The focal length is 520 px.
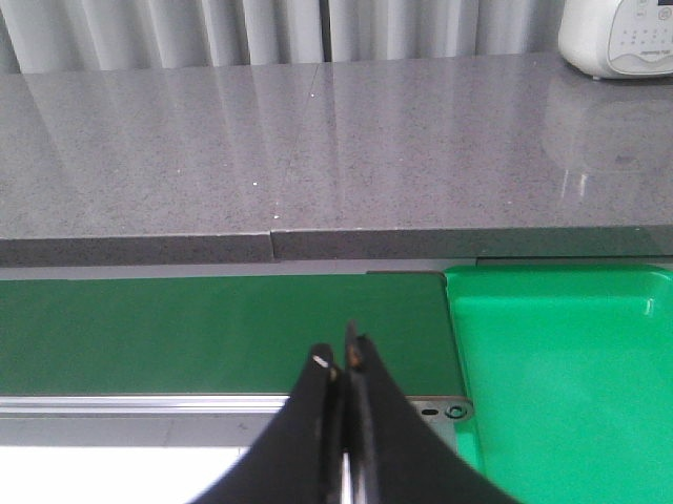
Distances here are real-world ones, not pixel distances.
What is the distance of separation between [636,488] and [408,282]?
0.795 feet

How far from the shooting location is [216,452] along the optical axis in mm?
450

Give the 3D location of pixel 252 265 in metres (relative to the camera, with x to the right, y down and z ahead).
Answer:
(-0.090, 0.028, 0.578)

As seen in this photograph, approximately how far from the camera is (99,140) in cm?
79.2

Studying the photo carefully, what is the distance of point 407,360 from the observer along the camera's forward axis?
1.410ft

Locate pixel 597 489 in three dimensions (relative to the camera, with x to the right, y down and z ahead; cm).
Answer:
(20.2, 19.1, 39.9)

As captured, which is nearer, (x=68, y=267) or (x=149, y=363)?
(x=149, y=363)

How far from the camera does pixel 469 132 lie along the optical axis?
2.417 ft

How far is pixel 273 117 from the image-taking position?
0.836 m

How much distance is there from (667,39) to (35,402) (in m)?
0.934

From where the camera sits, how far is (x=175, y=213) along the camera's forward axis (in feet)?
1.958

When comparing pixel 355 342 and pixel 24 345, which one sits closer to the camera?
pixel 355 342

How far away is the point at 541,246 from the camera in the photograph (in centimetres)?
54.5

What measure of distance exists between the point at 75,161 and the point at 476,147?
21.93 inches

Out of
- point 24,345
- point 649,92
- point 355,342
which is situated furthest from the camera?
point 649,92

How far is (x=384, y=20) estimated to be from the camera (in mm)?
1035

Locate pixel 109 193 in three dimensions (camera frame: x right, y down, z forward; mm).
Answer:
(-277, -57, 647)

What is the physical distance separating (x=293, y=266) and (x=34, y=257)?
0.290 meters

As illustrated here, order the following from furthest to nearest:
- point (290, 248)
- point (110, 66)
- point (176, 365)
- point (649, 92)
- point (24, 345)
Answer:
point (110, 66), point (649, 92), point (290, 248), point (24, 345), point (176, 365)

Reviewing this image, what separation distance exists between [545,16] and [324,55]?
43.9cm

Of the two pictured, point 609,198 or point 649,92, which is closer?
point 609,198

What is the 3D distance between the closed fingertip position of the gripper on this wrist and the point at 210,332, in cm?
37.4

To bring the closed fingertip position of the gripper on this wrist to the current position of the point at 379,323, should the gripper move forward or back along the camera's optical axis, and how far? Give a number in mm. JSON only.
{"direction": "forward", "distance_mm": 349}

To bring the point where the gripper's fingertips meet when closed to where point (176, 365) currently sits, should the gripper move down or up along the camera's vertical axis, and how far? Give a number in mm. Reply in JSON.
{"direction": "down", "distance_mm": 74}

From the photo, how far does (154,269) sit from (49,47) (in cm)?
79.8

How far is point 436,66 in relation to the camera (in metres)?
1.006

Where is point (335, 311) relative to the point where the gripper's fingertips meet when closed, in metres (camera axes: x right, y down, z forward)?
(0.000, 0.035, 0.365)
